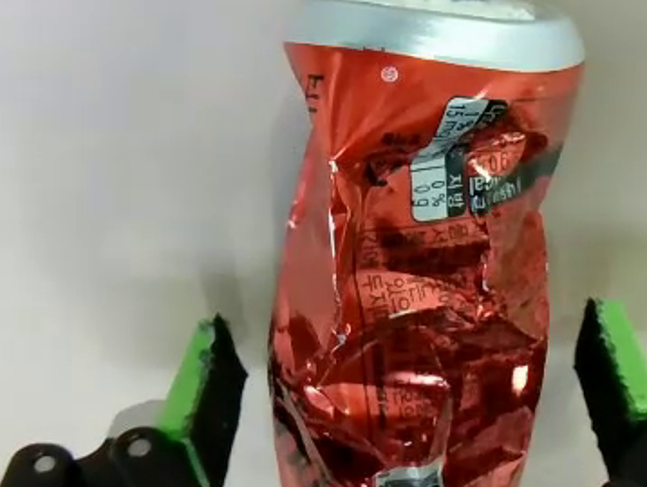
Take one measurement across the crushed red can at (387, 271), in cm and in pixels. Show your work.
True size ~ 4.6 cm
Opposite edges: (281, 265), (548, 280)
Size in the image = sqrt((548 - 281)**2 + (280 - 265)**2) = 267 px
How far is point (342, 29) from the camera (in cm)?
8.8
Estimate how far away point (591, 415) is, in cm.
13.5
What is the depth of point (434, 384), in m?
0.11
